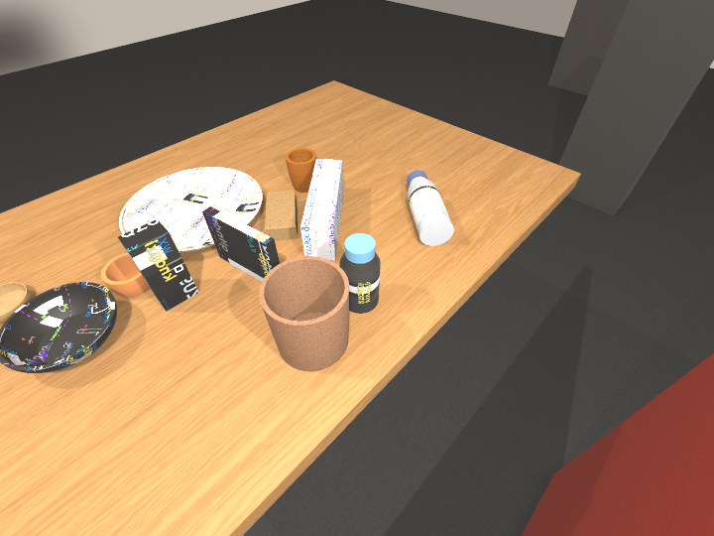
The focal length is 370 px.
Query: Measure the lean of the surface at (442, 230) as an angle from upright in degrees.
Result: 0°.
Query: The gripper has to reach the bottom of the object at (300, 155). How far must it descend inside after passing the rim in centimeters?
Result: 4.5 cm.
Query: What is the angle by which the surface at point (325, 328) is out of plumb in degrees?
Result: 2°.
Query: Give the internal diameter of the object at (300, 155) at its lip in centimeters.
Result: 3.5 cm.
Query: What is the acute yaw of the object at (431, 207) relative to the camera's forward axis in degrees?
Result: 5°.
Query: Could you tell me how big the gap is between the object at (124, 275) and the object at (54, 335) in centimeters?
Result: 0.7 cm.
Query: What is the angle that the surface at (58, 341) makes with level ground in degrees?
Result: 0°.
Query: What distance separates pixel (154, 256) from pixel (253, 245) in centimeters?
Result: 9.5 cm.
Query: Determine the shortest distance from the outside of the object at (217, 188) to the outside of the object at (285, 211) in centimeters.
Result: 0.6 cm.
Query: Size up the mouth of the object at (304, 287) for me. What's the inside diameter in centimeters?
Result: 7.1 cm.
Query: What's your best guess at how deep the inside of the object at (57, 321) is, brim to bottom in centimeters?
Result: 2.8 cm.
